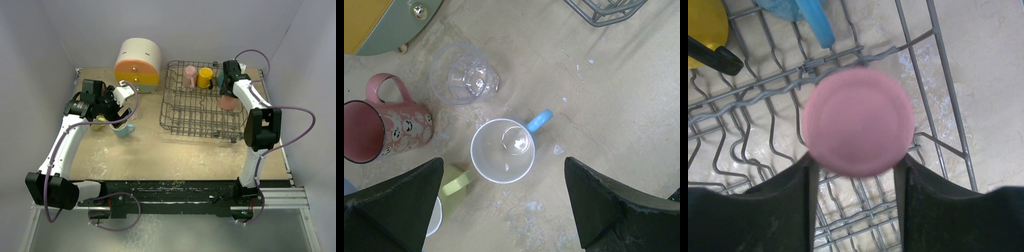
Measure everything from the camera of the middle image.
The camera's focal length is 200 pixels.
Given the light blue mug at pixel (502, 150) and the pale green mug at pixel (451, 190), the farther one from the lens is the light blue mug.
From the pale green mug at pixel (451, 190) to point (619, 9) it is 297 millimetres.
Between point (410, 99) and the light blue mug at pixel (502, 150), the distance is 181 millimetres.
Judging by eye, point (619, 9) is 220 millimetres from the camera.
Comparing how far point (438, 61) and point (463, 115) are from the camera, the farther is point (463, 115).
Looking through the camera, point (410, 99) is about 348 millimetres away.
